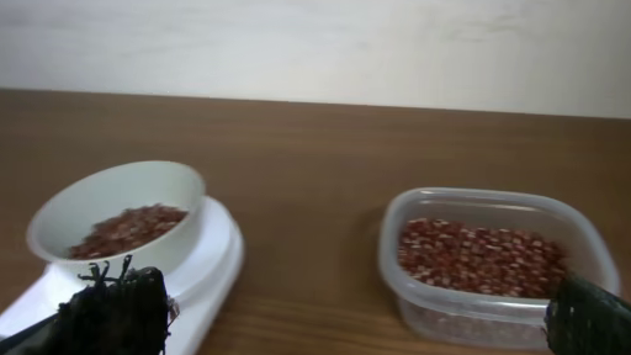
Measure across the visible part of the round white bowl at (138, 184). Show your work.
Real span ≈ 12.0 cm
Edges: (32, 218), (197, 218)
Apparent span = 197 − 32 = 165 px
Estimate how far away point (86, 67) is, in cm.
68.4
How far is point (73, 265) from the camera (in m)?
0.26
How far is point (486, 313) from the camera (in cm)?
25.3
